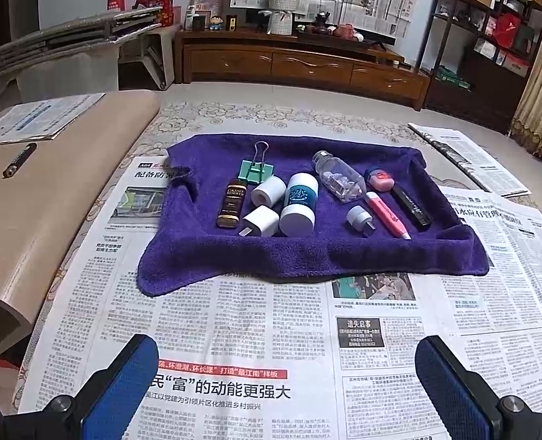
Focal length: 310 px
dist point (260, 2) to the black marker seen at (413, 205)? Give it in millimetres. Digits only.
2044
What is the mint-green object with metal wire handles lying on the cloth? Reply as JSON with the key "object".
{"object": "binder clip"}
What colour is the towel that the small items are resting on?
Purple
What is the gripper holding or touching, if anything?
Nothing
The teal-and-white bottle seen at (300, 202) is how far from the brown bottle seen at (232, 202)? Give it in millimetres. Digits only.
79
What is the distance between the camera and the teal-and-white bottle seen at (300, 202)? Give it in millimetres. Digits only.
319
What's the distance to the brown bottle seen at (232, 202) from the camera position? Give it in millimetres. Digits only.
347
